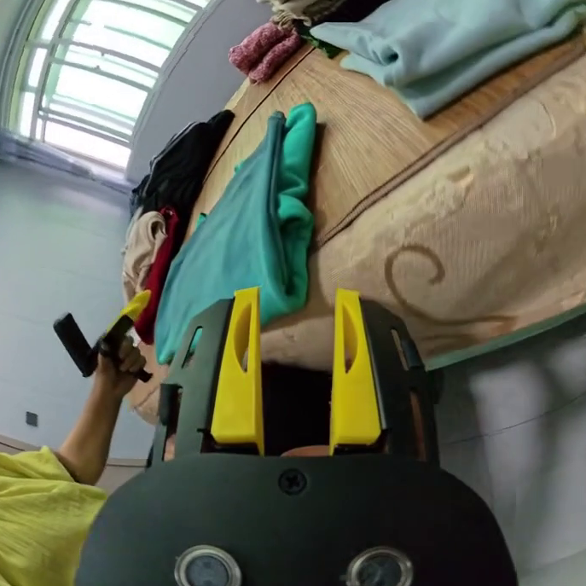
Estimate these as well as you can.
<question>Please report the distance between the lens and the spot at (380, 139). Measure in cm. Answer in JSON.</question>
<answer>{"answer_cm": 22.5}</answer>
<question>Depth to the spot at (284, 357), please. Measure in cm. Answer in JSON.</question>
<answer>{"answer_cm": 31.1}</answer>
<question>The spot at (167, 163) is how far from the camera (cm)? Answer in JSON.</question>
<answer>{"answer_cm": 101.4}</answer>
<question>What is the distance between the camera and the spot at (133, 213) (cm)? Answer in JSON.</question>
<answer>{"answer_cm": 115.7}</answer>
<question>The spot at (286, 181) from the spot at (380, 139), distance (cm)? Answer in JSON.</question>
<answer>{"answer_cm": 12.8}</answer>
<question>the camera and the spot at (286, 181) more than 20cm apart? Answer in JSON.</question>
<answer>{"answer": true}</answer>
